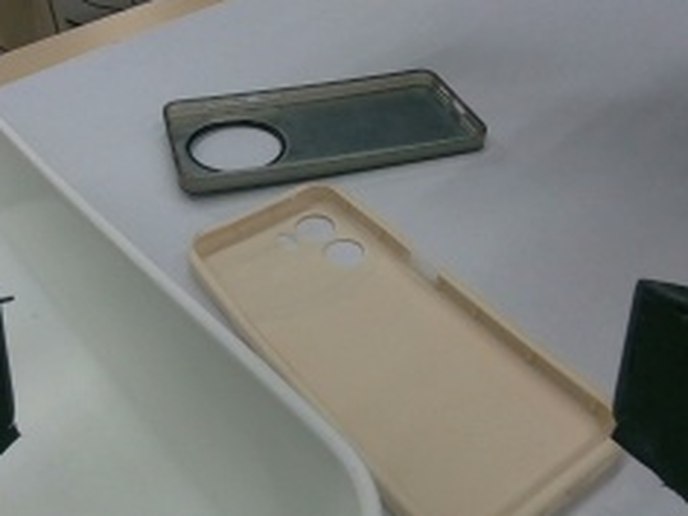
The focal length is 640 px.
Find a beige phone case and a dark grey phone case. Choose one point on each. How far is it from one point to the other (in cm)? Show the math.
Beige phone case: at (400, 374), depth ~ 22.9 cm
Dark grey phone case: at (330, 126), depth ~ 35.6 cm
Difference in the image plane ~ 11.7 cm
Depth difference = 35.6 - 22.9 = 12.7 cm
Total distance = sqrt(difference in the image plane**2 + depth difference**2) = sqrt(11.7**2 + 12.7**2) = 17.3 cm
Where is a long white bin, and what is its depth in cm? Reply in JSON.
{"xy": [83, 220], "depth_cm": 16.1}
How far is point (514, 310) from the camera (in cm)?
25.1
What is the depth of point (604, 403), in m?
0.209
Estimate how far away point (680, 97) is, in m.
0.364
